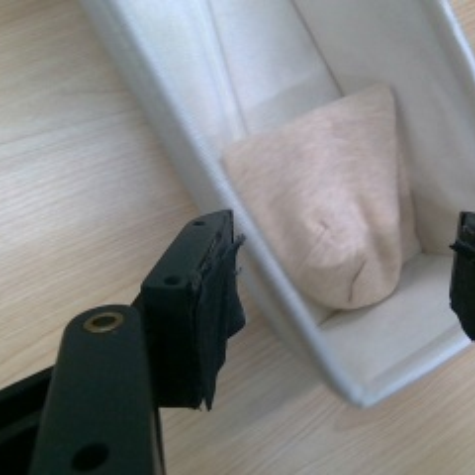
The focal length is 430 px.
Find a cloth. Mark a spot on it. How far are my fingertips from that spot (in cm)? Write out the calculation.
Where the fingertips would meet: pixel (339, 266), depth ~ 11.4 cm
Cloth: pixel (329, 198), depth ~ 20.1 cm
Forward = object depth - fingertip depth = 20.1 - 11.4 = 8.7 cm
Right of the fingertips ~ 0.3 cm
Down from the fingertips ~ -2.6 cm
Straight-line distance = sqrt(forward**2 + right**2 + down**2) = sqrt(8.7**2 + 0.3**2 + (-2.6)**2) = 9.1 cm
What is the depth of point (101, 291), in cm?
21.1
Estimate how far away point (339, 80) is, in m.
0.237
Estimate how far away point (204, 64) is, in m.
0.219
